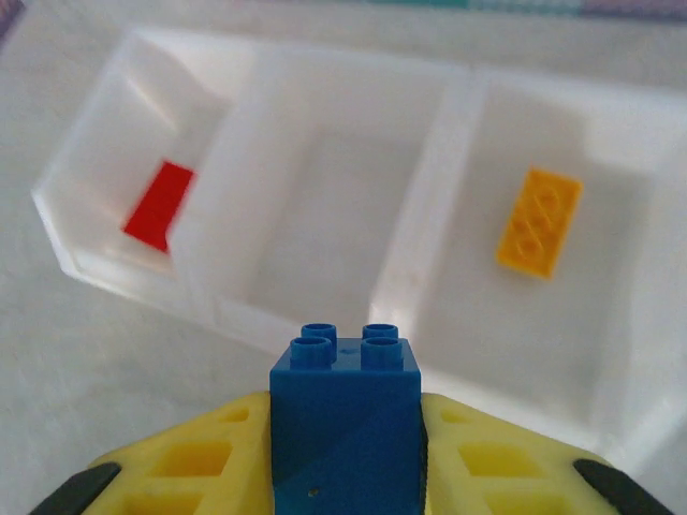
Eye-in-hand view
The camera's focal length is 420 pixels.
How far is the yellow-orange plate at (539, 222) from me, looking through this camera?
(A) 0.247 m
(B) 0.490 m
A
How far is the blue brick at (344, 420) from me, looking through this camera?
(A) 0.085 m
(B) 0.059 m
A
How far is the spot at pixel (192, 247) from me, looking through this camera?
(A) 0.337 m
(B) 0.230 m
B
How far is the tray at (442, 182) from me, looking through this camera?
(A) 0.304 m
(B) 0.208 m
B
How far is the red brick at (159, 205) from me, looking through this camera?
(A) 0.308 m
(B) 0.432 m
A
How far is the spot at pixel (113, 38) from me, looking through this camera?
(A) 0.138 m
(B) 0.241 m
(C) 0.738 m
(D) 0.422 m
D
